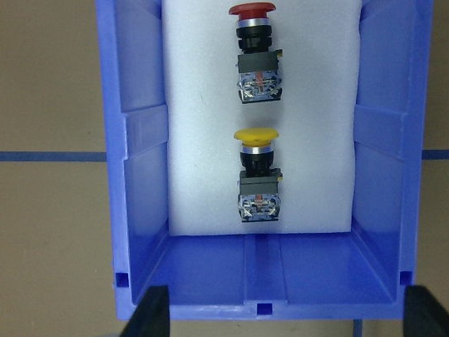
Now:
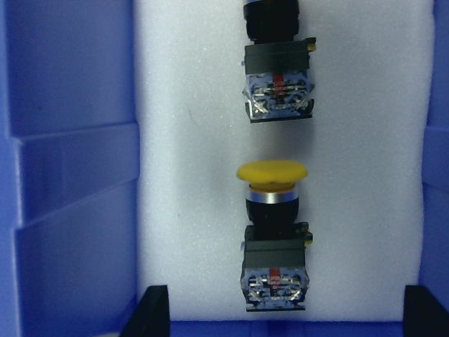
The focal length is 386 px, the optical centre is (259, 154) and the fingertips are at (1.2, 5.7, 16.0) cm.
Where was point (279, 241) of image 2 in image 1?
[261, 177]
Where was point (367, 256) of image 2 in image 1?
[319, 190]
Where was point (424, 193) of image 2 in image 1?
[355, 148]
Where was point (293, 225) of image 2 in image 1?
[271, 169]
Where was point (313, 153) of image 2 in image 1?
[283, 122]
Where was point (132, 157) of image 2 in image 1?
[164, 127]
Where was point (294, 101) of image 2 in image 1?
[269, 89]
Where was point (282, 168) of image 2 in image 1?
[262, 132]
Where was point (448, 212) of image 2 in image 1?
[370, 160]
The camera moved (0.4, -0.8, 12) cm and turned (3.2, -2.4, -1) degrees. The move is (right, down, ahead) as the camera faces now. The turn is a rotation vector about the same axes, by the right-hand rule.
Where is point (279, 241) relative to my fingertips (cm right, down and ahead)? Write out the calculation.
Same point in image 1: (261, 177)
Lens distortion: small
Corrected for the turn = (261, 177) rotated by (-3.2, 2.4, 1) degrees = (277, 199)
Shift in y = 199 - 241 = -42 px
Pixels from centre = 199 - 154 = 45 px
Depth = (focal length × move down - pixels from centre × move ahead) / shift = (386 × (-0.8) - 45 × 12) / (-42) = (-308.8 - 540) / (-42) = -848.8 / (-42) = 20.2 cm
Right of the camera = (x - centre x) × depth / focal length = (279 - 259) × 20.2 / 386 = 1.0 cm
Down from the camera = (y - centre y) × depth / focal length = (241 - 154) × 20.2 / 386 = 4.6 cm
From the fingertips = (right, down, depth) - fingertips = (1.0, 4.6, 20.2) - (1.2, 5.7, 16.0) = (-0.2, -1.1, 4.2) cm
If I closed now, would that point be between the fingertips? no
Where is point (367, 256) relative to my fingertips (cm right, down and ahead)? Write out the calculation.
Same point in image 1: (319, 190)
Lens distortion: small
Corrected for the turn = (319, 190) rotated by (-3.2, 2.4, 1) degrees = (335, 213)
Shift in y = 213 - 256 = -43 px
Pixels from centre = 213 - 154 = 59 px
Depth = (focal length × move down - pixels from centre × move ahead) / shift = (386 × (-0.8) - 59 × 12) / (-43) = (-308.8 - 708) / (-43) = -1016.8 / (-43) = 23.6 cm
Right of the camera = (x - centre x) × depth / focal length = (367 - 259) × 23.6 / 386 = 6.6 cm
Down from the camera = (y - centre y) × depth / focal length = (256 - 154) × 23.6 / 386 = 6.2 cm
From the fingertips = (right, down, depth) - fingertips = (6.6, 6.2, 23.6) - (1.2, 5.7, 16.0) = (5.4, 0.5, 7.6) cm
If I closed now, would that point be between the fingertips? no
